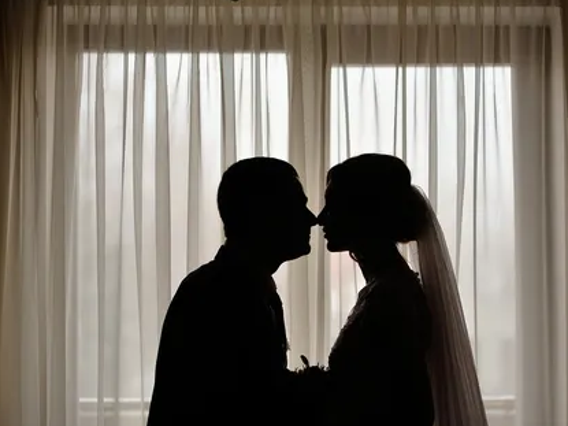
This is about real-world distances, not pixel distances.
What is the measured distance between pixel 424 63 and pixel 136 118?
0.96 metres

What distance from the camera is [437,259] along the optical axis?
206 cm

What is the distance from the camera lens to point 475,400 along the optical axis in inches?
80.0

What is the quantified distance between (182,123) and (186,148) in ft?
0.27

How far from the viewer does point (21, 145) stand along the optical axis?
8.94ft

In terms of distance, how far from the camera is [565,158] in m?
2.72

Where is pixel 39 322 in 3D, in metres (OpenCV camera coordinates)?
(-0.79, 0.35, 2.67)

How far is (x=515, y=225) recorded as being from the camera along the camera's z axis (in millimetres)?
2706

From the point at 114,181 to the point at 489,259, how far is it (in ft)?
4.09

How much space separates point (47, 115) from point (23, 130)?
0.09 meters

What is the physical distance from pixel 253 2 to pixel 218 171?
22.4 inches

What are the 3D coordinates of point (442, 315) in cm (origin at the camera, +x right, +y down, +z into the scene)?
(39, 25, 204)

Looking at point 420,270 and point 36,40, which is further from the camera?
point 36,40

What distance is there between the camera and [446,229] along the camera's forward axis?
2.67m

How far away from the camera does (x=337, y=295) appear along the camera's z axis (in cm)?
267

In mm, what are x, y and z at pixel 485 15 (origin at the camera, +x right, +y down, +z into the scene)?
(662, -648, 2745)

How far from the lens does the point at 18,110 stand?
2740 mm

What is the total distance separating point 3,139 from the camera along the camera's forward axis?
8.91 ft

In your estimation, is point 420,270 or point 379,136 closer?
point 420,270

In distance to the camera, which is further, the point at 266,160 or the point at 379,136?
the point at 379,136

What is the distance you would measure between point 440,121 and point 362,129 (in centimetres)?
26
